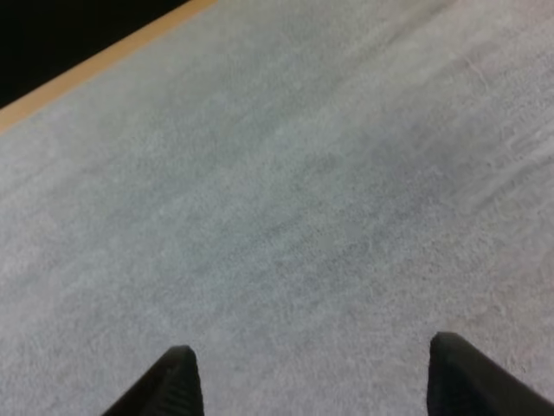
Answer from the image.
Query: How long would a straight line from the surface at (248, 153) to the surface at (45, 113) be?
1: 26.0 centimeters
2: 43.0 centimeters
3: 9.6 centimeters
4: 15.8 centimeters
Result: 1
Query: Which is nearest the camera out of the surface at (282, 279) and the surface at (248, 153)?
1: the surface at (248, 153)
2: the surface at (282, 279)
Result: 2
Query: Checking: how far is the surface at (162, 337) from the surface at (368, 78)?
1: 11.0 centimeters
2: 19.2 centimeters
3: 6.3 centimeters
4: 33.5 centimeters
Result: 4
Query: Which sits in front relative to the camera, the surface at (45, 113) or the surface at (338, 191)?
1: the surface at (338, 191)
2: the surface at (45, 113)
Result: 1
Query: Estimate the extra distance from the camera to the surface at (368, 78) compared with the surface at (348, 199).
1: 16.1 centimeters
2: 8.0 centimeters
3: 5.7 centimeters
4: 11.3 centimeters
Result: 2
Query: How far is the surface at (162, 337) from me, looking through this camera?
1: 5.7 centimeters
2: 43.6 centimeters
3: 22.2 centimeters
4: 11.3 centimeters
Result: 2
Query: What distance separates the surface at (348, 199) from the surface at (282, 279)?
1: 9.7 centimeters
2: 14.4 centimeters
3: 6.6 centimeters
4: 4.5 centimeters
Result: 1
